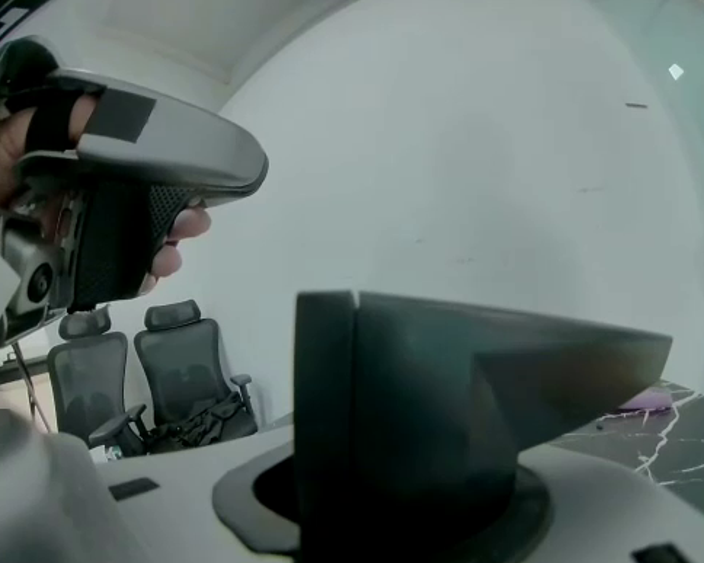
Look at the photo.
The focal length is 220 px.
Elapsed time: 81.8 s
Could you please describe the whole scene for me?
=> A hand at the upper left grips a grey and black handheld device, while a dark, angular piece of equipment fills the lower middle of the view. Behind them is a pale wall with a few small marks, and two black mesh office chairs stand at the lower left. At the right edge there is a dark surface with white, marble-like veins.
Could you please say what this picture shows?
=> It shows a close-up, wide-angle view of dark gripper-like equipment and a hand holding a grey and black device, in a pale-walled room with office chairs.
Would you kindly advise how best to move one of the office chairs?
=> Hold the backrest and push gently.
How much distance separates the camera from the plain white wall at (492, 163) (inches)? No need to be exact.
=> 20 inches.
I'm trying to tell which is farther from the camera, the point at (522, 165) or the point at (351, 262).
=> The point at (351, 262).
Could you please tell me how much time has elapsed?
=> The elapsed time is 81.8 seconds.
